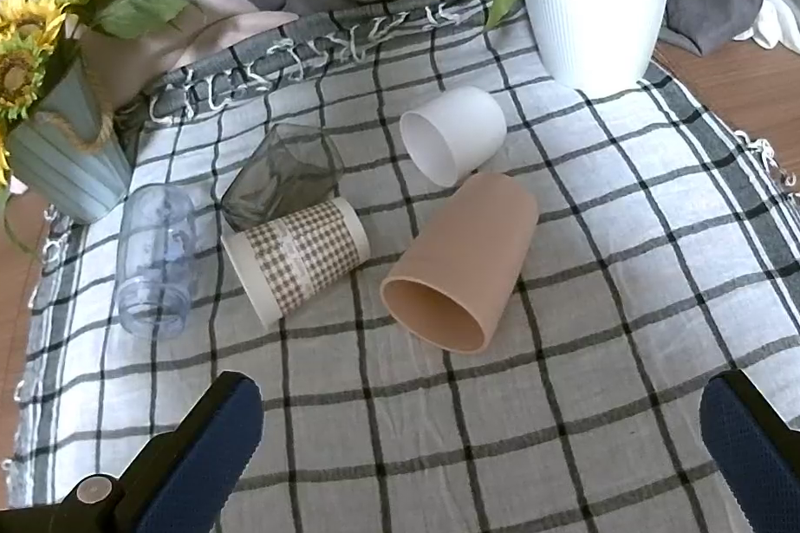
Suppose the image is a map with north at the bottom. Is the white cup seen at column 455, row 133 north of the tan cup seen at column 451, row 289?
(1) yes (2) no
2
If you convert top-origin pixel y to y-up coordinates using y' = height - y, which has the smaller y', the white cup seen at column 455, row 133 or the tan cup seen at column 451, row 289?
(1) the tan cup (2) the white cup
1
